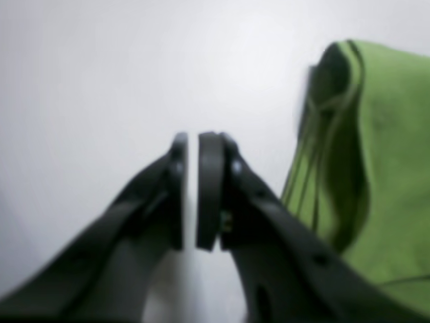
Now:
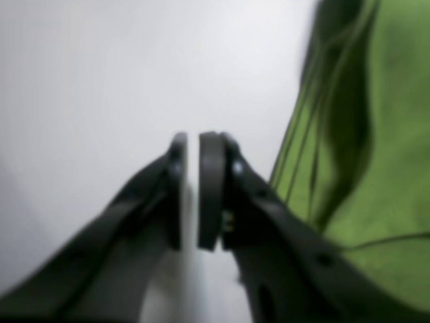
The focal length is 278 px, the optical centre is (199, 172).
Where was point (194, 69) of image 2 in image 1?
[207, 117]
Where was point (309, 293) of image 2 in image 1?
on the gripper
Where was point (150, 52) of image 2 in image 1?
[165, 101]
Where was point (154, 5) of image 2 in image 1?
[170, 57]
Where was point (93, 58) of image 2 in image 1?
[110, 106]
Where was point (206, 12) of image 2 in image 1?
[219, 64]
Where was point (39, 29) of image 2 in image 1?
[58, 78]
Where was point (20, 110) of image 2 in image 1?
[37, 154]
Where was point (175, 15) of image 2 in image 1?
[189, 67]
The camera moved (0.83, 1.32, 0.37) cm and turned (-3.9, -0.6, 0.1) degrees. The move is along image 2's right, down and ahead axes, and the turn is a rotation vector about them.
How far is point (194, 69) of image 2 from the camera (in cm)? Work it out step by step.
Match in image 1: (207, 117)
Lens distortion: small
With the camera's turn undone = (207, 117) rotated by (3.9, 0.6, -0.1) degrees = (210, 97)
Parallax in y = 97 - 69 = 28 px
Pixels from centre = 97 - 172 = -75 px
Depth = (focal length · move down - pixels from centre · move ahead) / parallax = (278 · 1.32 - (-75) · 0.37) / 28 = (366.96 - (-27.75)) / 28 = 394.71 / 28 = 14.1 cm
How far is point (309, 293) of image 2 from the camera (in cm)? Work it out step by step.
Match in image 1: it moves with the camera, so can't triangulate
Depth ≈ 5.6 cm
